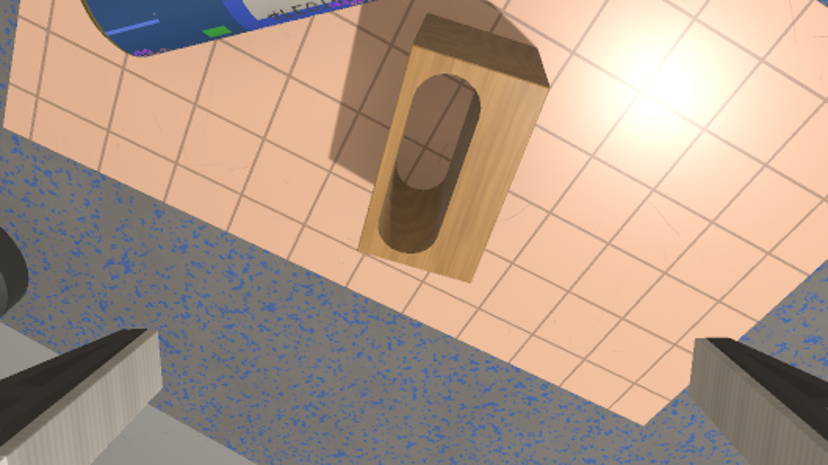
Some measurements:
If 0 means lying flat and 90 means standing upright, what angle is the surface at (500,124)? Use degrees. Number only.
0

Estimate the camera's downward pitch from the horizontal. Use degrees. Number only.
59

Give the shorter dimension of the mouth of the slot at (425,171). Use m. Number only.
0.03

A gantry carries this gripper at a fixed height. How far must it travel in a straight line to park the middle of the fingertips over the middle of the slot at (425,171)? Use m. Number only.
0.03

